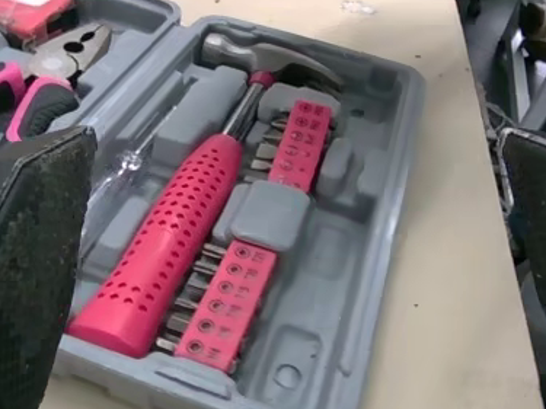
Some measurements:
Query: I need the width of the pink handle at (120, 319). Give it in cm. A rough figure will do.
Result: The real width of the pink handle at (120, 319) is roughly 2 centimetres.
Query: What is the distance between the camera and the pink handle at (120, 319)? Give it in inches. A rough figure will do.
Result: The camera sees the pink handle at (120, 319) at a depth of 6 inches.
